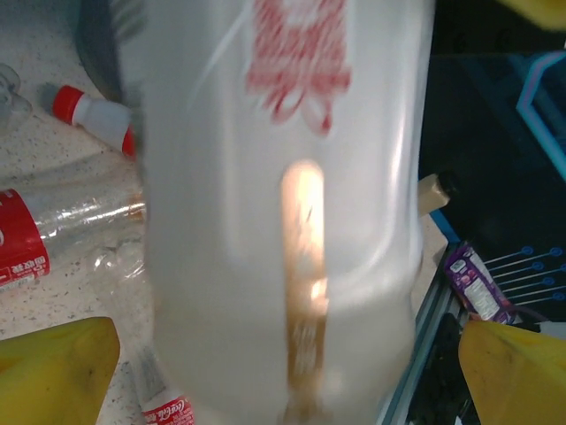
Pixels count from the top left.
The red label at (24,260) must be brought in line with the gripper. Does it move left or right in the image?
right

left or right: which way does the red label go to reach the milky white bottle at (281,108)?
right

In image coordinates, must the red label move up or down to reach the milky white bottle?
up

To get to the red label, which way along the depth axis does the milky white bottle move, closer to the camera or farther from it?
farther

